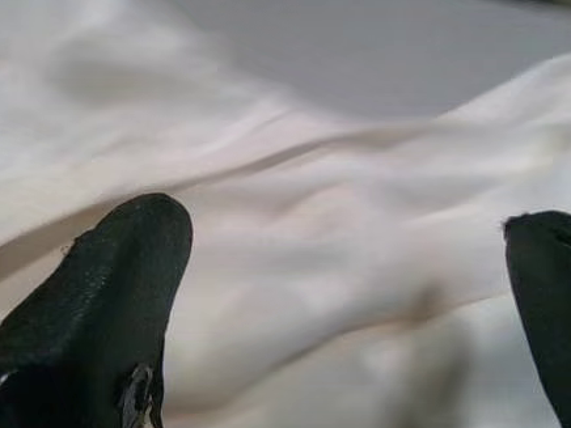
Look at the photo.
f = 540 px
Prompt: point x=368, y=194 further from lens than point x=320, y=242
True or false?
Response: True.

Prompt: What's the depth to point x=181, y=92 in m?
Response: About 0.204 m.

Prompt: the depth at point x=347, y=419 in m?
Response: About 0.127 m.

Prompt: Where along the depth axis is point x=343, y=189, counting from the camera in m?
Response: About 0.181 m.

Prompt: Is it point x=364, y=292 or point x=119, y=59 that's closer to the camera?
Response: Point x=364, y=292.

